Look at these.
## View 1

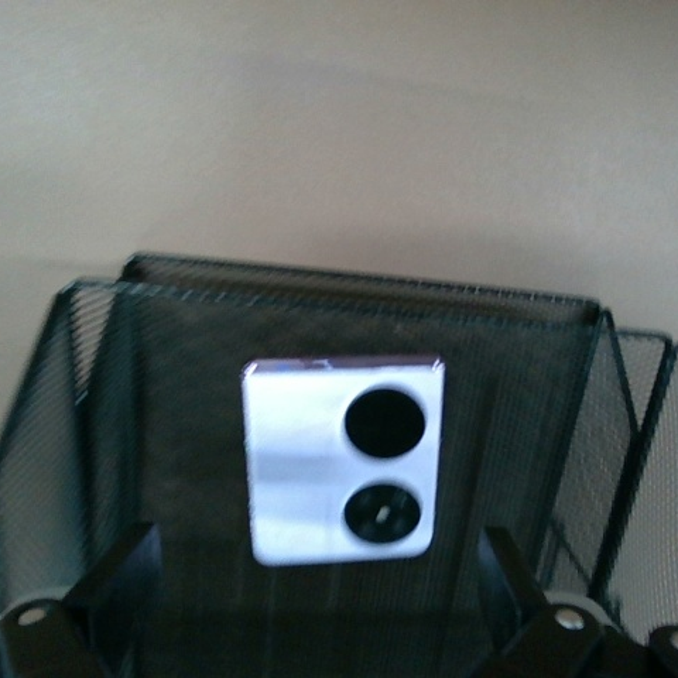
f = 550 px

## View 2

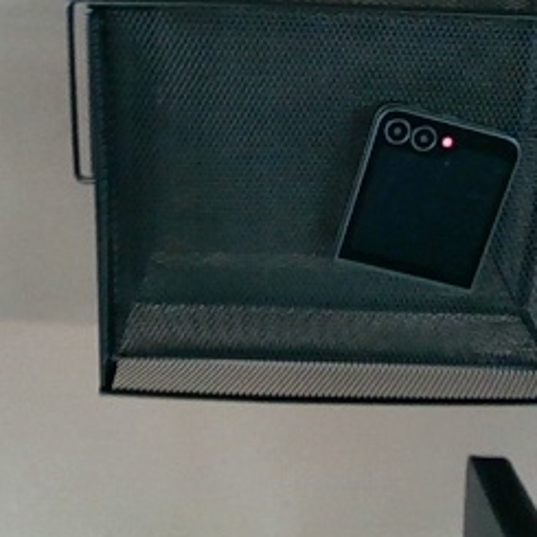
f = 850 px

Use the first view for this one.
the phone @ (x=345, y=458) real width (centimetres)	7.4
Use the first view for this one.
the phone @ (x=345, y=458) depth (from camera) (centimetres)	20.8
